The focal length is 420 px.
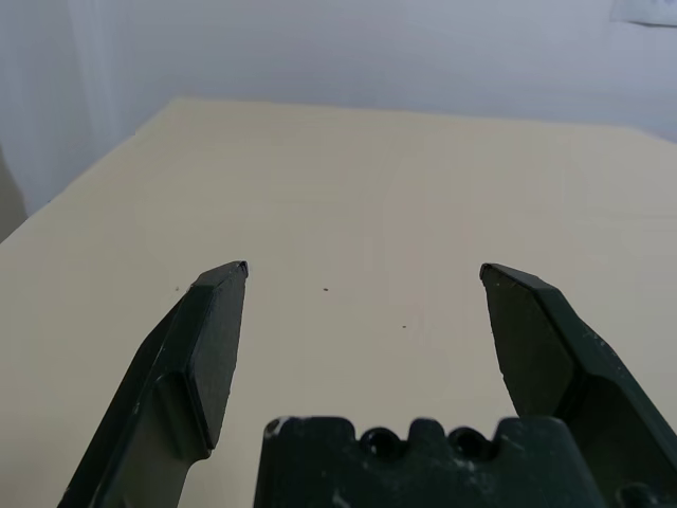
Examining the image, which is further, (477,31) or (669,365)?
(477,31)

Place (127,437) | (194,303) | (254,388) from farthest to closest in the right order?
(254,388)
(194,303)
(127,437)

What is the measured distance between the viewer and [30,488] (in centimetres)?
19.1

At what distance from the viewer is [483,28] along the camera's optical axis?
929 mm

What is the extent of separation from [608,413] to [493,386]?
0.671 ft

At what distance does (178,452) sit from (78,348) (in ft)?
0.75

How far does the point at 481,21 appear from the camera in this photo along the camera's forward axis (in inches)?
36.35

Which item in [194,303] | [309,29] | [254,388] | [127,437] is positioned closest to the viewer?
[127,437]

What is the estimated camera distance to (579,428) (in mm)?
82

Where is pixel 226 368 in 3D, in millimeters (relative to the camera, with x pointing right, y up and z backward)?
(-26, -27, -102)

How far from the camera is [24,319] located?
28.9cm

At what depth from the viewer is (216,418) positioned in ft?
0.30

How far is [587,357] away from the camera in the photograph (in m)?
0.08

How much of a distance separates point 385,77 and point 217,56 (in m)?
0.39

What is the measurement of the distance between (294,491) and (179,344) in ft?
0.13

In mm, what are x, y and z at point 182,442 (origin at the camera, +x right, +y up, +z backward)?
(-30, -37, -83)

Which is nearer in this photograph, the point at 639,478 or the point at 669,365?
the point at 639,478

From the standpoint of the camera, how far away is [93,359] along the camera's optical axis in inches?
10.29

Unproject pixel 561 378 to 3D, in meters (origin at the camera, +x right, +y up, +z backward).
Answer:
(0.045, -0.024, -0.083)

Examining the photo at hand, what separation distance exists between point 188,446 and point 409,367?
20.9 centimetres

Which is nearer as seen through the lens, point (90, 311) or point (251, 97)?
point (90, 311)

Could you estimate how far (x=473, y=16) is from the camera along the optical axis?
91.9cm

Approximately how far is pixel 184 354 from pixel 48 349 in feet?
0.80
